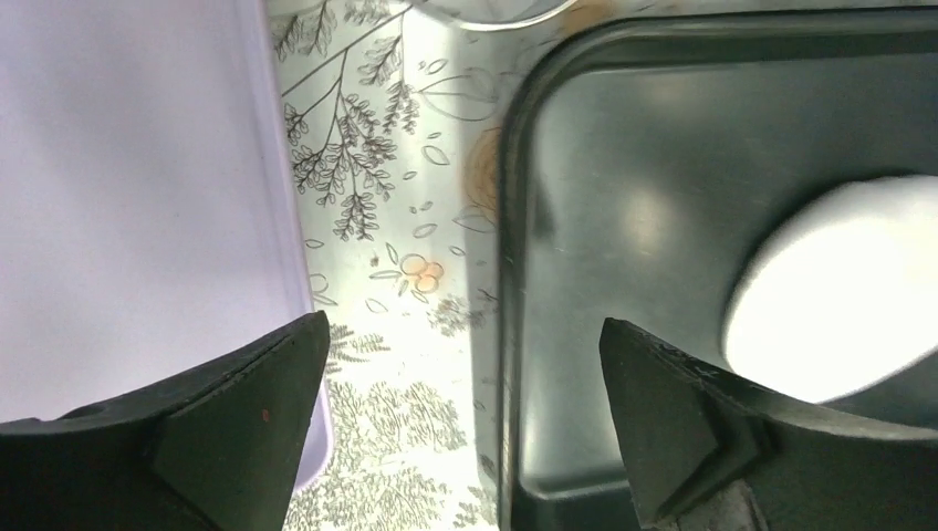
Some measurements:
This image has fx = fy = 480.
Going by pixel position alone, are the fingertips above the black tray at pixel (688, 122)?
No.

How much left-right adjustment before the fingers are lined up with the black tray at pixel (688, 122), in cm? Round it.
8 cm to the right, roughly.

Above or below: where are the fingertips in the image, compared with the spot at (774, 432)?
The fingertips appear above the spot at (774, 432) in the image.

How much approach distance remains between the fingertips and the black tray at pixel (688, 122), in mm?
70 mm or so.

